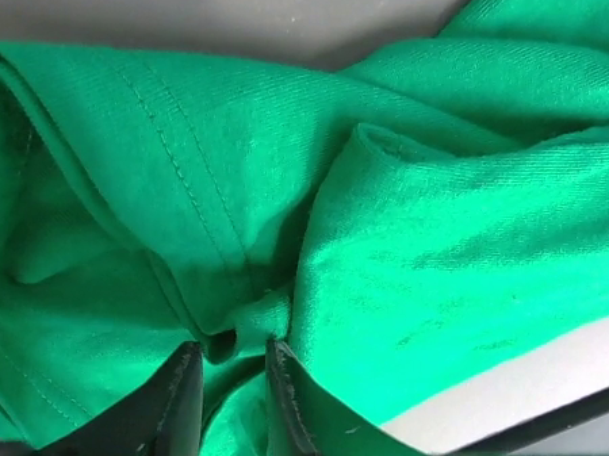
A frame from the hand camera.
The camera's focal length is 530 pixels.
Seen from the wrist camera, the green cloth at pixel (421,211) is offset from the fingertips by 4.2 cm to the right.
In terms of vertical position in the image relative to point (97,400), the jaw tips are further up.
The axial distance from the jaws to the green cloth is 0.7 cm.
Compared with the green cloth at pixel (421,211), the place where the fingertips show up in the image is lower.
